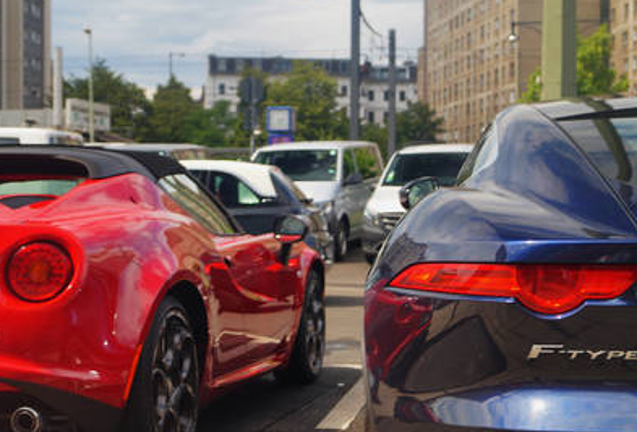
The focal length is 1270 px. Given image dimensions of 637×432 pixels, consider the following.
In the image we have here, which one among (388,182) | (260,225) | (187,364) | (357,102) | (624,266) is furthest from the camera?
(357,102)

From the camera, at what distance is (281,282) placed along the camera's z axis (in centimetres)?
641

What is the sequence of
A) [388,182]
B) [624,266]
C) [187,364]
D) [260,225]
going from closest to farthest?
1. [624,266]
2. [187,364]
3. [260,225]
4. [388,182]

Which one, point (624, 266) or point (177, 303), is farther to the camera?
point (177, 303)

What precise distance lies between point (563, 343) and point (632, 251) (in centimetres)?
26

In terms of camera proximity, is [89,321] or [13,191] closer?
[89,321]

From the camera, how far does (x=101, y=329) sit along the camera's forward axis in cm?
408

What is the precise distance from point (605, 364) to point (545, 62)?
17126mm

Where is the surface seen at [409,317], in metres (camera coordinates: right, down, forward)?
(0.22, 0.25, 3.05)

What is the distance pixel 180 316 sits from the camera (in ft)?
15.4

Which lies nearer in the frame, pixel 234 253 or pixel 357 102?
pixel 234 253

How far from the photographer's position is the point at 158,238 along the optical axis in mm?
4621

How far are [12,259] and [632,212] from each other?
79.8 inches

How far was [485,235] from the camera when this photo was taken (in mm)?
3043

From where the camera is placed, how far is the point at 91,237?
4.17m

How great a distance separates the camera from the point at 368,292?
343cm

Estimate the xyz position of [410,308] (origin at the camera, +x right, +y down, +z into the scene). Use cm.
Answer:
(22, 22, 306)

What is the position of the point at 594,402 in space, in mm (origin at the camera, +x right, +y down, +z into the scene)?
(612, 414, 2803)

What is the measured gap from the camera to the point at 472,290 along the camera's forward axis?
9.74 feet

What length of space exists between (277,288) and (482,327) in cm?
348

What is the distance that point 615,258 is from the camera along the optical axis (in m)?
2.87

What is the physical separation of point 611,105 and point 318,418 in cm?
261

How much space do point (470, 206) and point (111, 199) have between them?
184 cm
